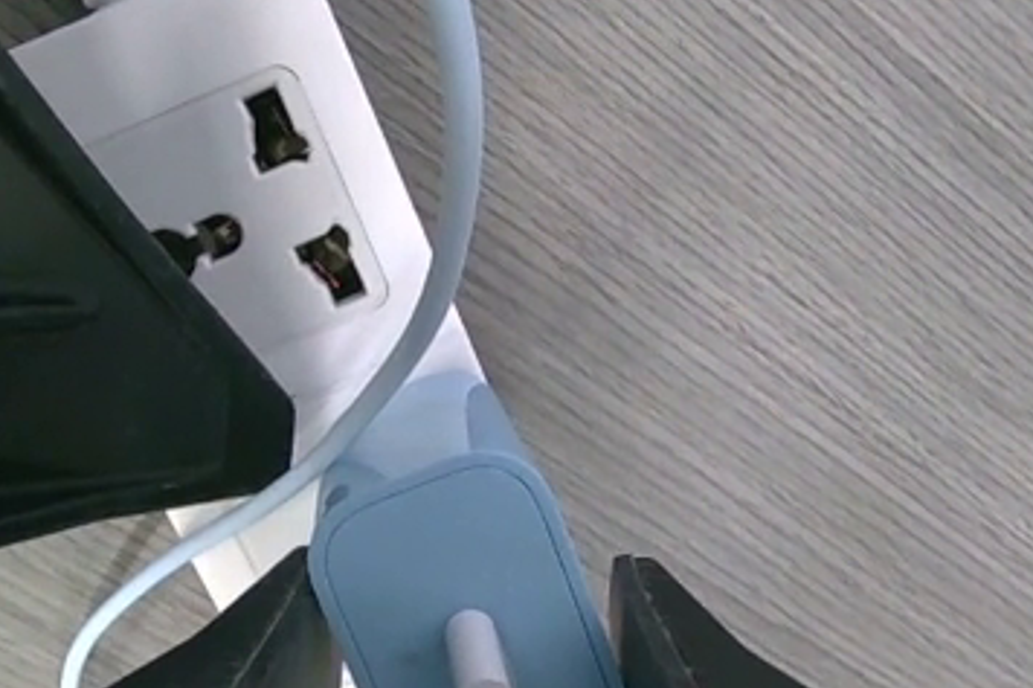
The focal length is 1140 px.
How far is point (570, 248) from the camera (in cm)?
18.6
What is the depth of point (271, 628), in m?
0.110
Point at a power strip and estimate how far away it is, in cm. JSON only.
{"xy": [213, 94], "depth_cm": 14.4}
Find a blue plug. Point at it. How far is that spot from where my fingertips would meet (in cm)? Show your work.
Where the fingertips would meet: pixel (476, 580), depth ≈ 14.9 cm
Blue plug: pixel (439, 515), depth ≈ 12.0 cm
Ahead = object depth - fingertip depth = 12.0 - 14.9 = -2.9 cm
Right of the fingertips ≈ -0.3 cm
Down from the fingertips ≈ -1.0 cm
Straight-line distance = √(ahead² + right² + down²) = √((-2.9)² + (-0.3)² + (-1.0)²) = 3.1 cm
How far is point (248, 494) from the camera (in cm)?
14.9
